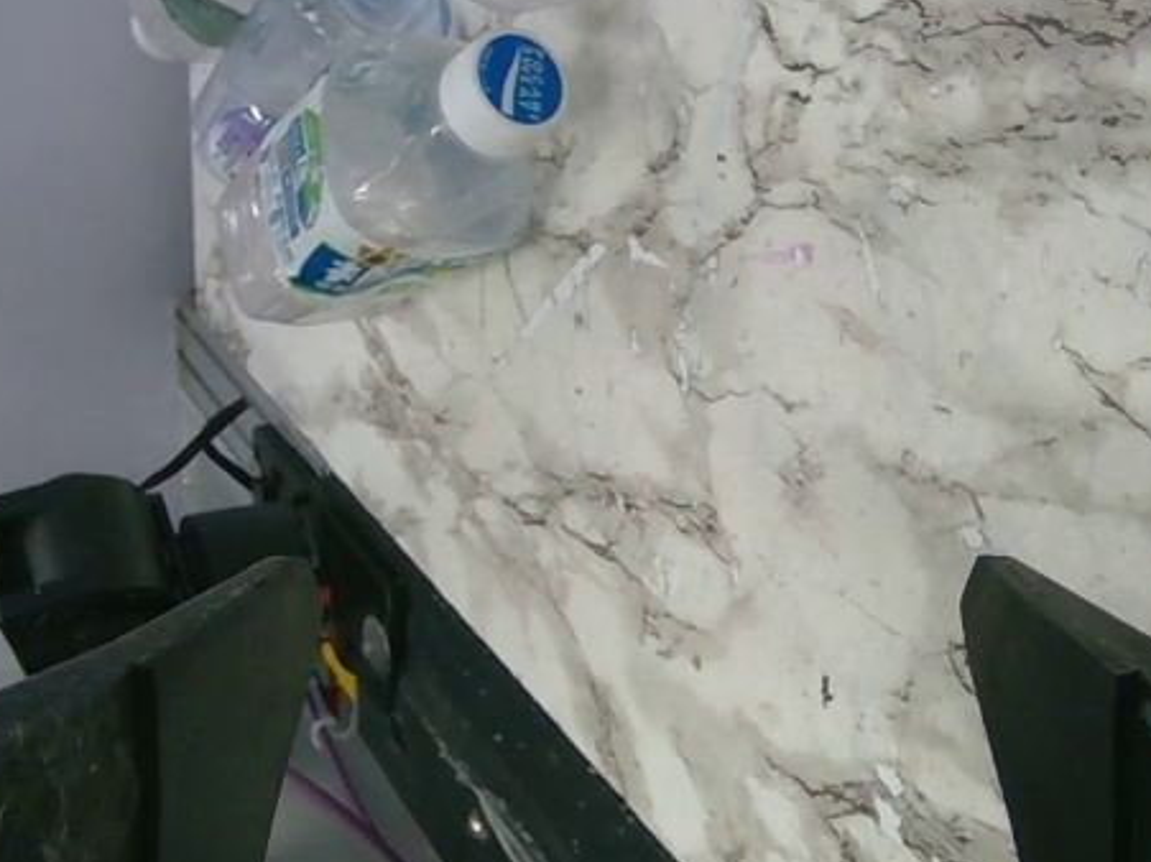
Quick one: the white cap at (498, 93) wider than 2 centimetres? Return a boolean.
True
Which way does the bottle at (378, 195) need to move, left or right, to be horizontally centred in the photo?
Right
